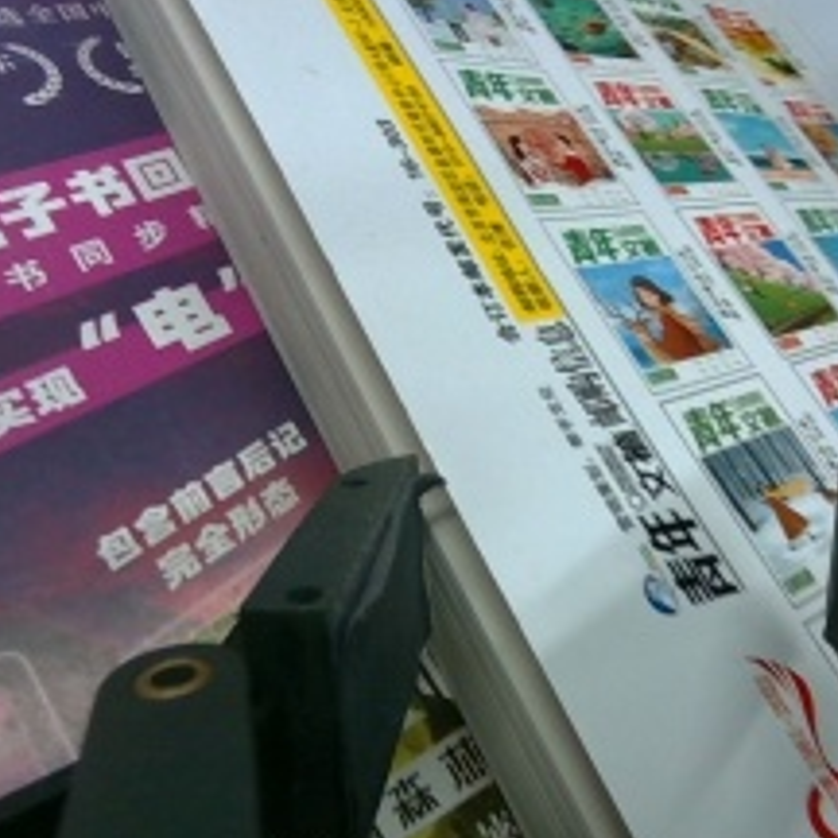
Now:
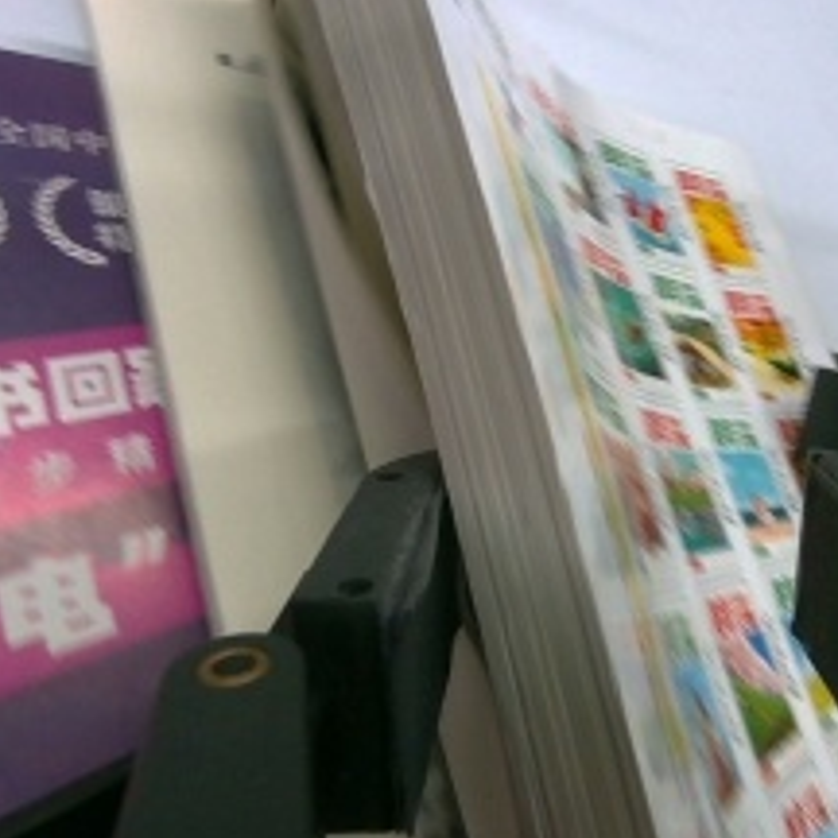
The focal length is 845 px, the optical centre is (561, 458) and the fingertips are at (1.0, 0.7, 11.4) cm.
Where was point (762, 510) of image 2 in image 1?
[777, 158]
